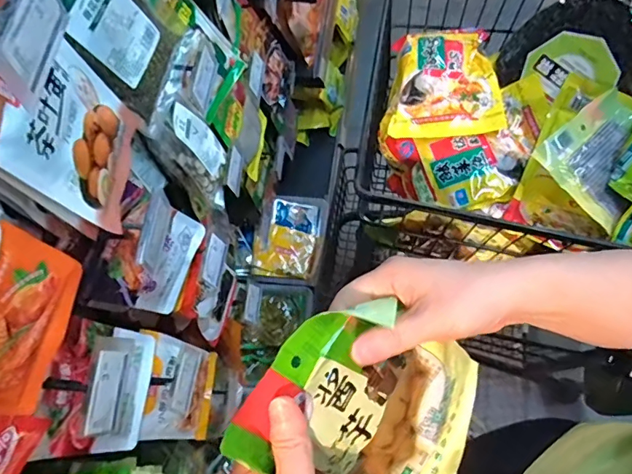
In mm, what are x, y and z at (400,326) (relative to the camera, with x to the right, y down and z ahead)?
(52, 55, 285)

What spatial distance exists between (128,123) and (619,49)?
59.9 centimetres

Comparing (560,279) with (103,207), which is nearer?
(560,279)

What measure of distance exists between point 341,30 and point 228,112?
0.795m

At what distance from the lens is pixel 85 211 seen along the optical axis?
419 mm

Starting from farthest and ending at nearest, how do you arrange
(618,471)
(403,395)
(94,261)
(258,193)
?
(258,193), (94,261), (618,471), (403,395)

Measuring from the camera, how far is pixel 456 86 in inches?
26.91

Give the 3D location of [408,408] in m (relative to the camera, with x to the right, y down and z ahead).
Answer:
(0.067, 0.123, 0.333)

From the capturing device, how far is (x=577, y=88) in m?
0.623

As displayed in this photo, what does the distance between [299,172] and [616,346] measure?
1279 mm

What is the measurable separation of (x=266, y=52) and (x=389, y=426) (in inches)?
35.18

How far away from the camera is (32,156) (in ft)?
1.194

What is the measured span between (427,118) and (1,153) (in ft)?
1.651

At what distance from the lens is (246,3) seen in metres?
1.006

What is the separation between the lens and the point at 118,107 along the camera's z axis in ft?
1.554

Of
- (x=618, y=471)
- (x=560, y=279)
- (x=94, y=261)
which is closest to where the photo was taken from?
(x=560, y=279)

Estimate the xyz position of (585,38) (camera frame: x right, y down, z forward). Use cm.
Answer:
(35.5, -26.1, 59.9)

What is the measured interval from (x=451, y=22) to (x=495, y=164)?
0.260m

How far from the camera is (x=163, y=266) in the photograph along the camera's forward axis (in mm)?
613

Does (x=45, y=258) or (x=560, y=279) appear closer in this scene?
(x=560, y=279)

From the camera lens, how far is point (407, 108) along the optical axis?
673 millimetres

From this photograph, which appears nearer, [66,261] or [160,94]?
[66,261]

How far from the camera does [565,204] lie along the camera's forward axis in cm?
57.7
